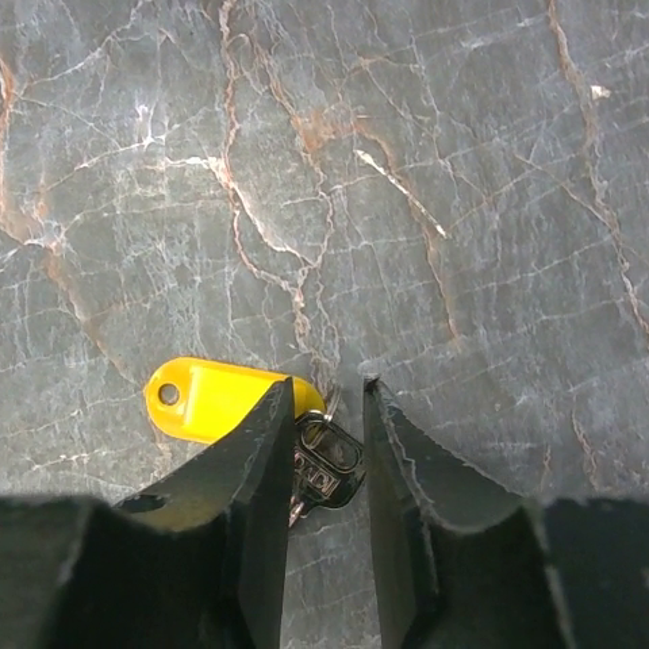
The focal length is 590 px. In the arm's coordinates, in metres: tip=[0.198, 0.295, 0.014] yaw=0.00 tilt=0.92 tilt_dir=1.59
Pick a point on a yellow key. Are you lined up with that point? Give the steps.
Yellow key: pixel (200, 392)
Going straight down, the gripper lands at: (329, 389)
Offset right in the picture ≈ -0.034 m
Offset up in the picture ≈ -0.001 m
Picture right, in the arm's axes = (cos(yaw), sin(yaw)) = (cos(0.00), sin(0.00)) = (1.000, 0.000)
Picture up, in the arm's axes = (-sin(yaw), cos(yaw)) = (0.000, 1.000)
Move = offset right × picture right + offset up × picture up = -0.034 × (1.000, 0.000) + (-0.001) × (0.000, 1.000) = (-0.034, -0.001) m
New position = tip + move = (0.198, 0.295) + (-0.034, -0.001) = (0.164, 0.294) m
Length of the move = √((-0.034)² + (-0.001)²) = 0.034 m
Lined up (within 0.02 m)? 0.034 ≥ 0.02, so no
